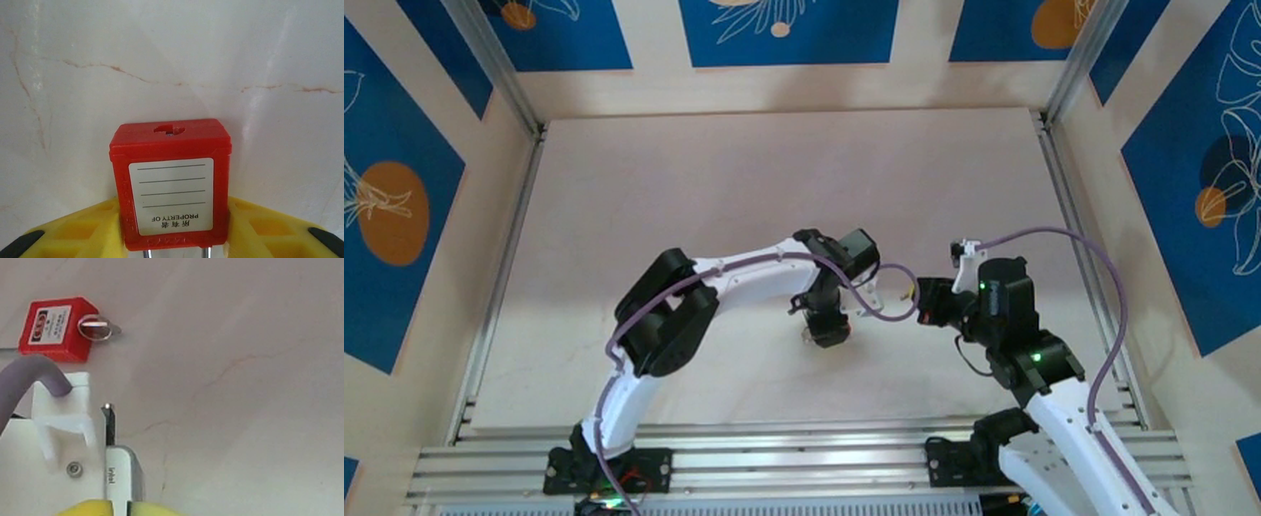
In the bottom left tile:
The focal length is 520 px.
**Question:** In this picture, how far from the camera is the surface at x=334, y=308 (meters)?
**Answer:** Roughly 0.269 meters.

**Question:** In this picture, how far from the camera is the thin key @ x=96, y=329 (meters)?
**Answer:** Roughly 0.319 meters.

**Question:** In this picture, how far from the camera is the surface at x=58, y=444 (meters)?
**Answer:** Roughly 0.175 meters.

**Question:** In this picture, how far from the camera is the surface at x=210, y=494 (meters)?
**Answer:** Roughly 0.266 meters.

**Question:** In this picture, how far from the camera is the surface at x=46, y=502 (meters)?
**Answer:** Roughly 0.176 meters.

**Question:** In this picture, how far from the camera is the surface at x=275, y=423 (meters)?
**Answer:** Roughly 0.263 meters.

